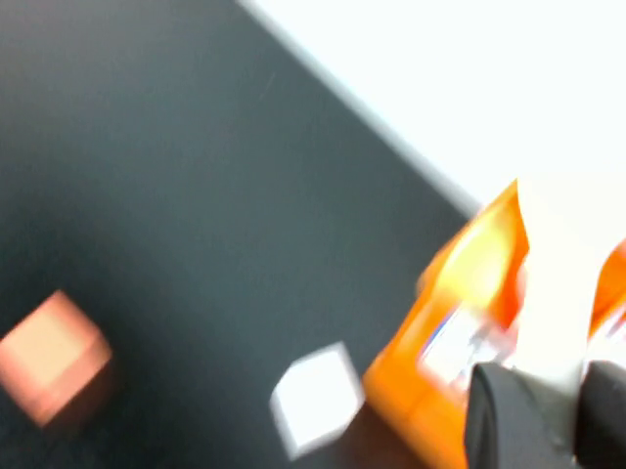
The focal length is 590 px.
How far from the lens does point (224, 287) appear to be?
1.303 feet

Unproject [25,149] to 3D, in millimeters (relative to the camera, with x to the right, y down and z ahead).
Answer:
(-205, -70, 430)

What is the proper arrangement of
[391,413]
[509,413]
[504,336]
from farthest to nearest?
1. [391,413]
2. [504,336]
3. [509,413]

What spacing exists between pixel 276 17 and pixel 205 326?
307mm

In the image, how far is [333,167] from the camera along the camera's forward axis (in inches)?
18.25

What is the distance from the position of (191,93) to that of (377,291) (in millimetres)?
222

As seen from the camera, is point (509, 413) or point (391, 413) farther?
point (391, 413)

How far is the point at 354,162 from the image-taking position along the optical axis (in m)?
0.470

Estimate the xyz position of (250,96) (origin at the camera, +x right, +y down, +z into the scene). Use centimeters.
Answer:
(-4.9, -12.4, 48.9)

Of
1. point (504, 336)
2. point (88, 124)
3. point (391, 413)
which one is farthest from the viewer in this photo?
point (88, 124)

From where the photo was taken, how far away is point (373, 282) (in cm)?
41.7

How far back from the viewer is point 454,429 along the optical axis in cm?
32.5

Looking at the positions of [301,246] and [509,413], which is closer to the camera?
[509,413]

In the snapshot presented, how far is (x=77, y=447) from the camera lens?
1.087ft

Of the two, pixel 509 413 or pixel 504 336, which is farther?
pixel 504 336

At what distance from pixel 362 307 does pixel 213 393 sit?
115 millimetres

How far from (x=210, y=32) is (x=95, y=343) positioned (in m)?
0.295

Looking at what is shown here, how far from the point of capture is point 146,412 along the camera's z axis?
0.347 meters

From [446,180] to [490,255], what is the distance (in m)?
0.187

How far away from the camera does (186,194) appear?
43.1 cm

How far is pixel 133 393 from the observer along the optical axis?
1.155ft

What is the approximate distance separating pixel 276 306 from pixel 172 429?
0.101 m

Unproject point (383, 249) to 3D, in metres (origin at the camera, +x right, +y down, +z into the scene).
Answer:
(0.053, 0.002, 0.432)
